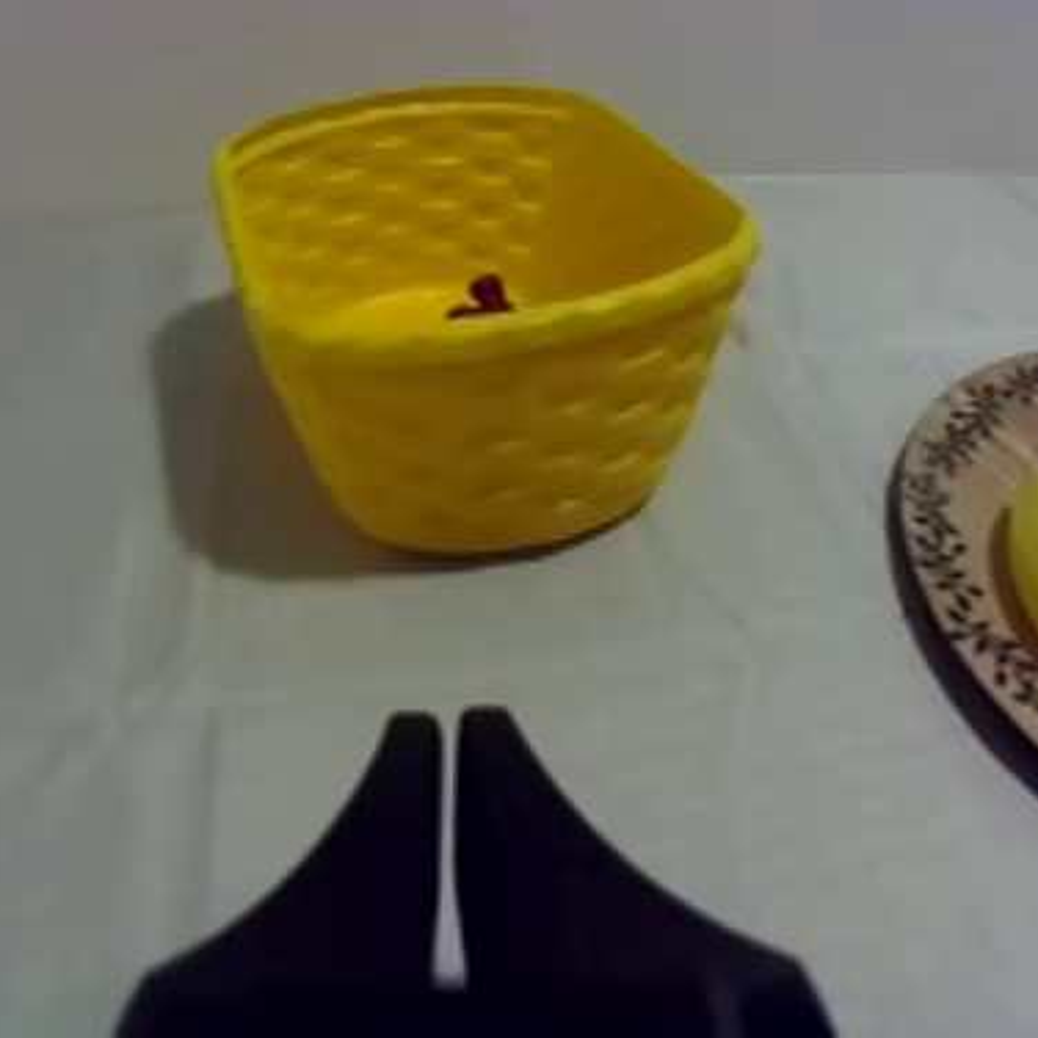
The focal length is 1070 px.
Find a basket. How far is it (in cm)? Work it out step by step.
Location: (492, 423)
Edge pixels: (264, 358), (751, 260)
Size in pixels = sqrt((751 - 264)**2 + (358 - 260)**2) = 497 px
Actual size ~ 17.4 cm
Depth = focal length * actual size / size in pixels = 1070 * 17.4 / 497 = 37.5 cm
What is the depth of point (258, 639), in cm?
39.0
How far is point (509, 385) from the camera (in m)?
0.344
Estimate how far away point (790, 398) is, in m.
0.482
